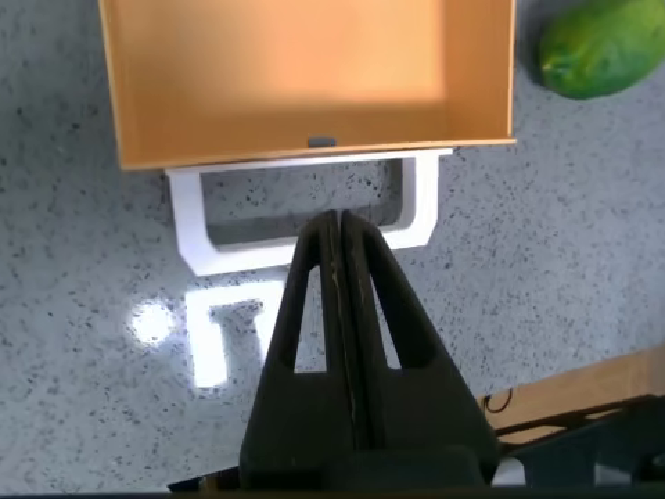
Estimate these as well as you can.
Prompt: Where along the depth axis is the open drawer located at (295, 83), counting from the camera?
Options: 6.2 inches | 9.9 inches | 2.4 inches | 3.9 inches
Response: 9.9 inches

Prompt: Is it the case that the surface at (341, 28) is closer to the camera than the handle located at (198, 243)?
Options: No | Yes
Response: No

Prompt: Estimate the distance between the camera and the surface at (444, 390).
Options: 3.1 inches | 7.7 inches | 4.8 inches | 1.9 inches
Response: 3.1 inches

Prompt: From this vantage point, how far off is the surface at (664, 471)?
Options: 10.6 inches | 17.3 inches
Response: 17.3 inches

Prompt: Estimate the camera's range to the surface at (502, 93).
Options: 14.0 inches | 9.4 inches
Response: 9.4 inches

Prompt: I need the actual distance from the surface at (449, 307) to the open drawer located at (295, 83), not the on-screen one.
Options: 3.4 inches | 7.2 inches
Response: 7.2 inches

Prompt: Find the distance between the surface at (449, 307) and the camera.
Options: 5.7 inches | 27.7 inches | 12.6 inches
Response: 12.6 inches

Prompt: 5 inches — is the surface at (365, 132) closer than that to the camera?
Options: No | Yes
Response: No

